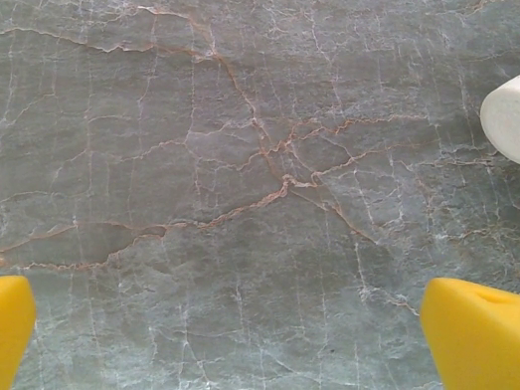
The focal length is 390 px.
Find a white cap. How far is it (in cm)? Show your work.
Location: (512, 110)
Edges: (512, 79), (512, 160)
Span in pixels = 160 - 79 = 81 px
True span ~ 3.0 cm
Distance = focal length * true span / span in pixels = 390 * 3.0 / 81 = 14.4 cm
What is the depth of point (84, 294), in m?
0.154
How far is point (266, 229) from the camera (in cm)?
16.0
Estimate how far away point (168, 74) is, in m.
0.173
